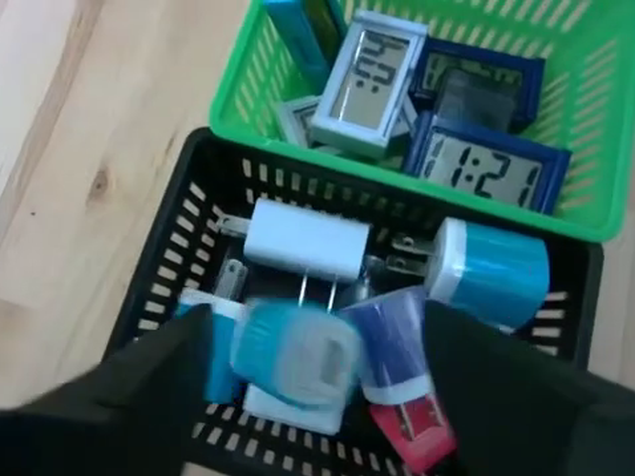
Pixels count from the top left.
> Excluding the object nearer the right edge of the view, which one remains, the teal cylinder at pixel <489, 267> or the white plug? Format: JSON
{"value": "the white plug"}
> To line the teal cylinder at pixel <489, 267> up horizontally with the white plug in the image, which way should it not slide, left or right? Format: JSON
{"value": "right"}
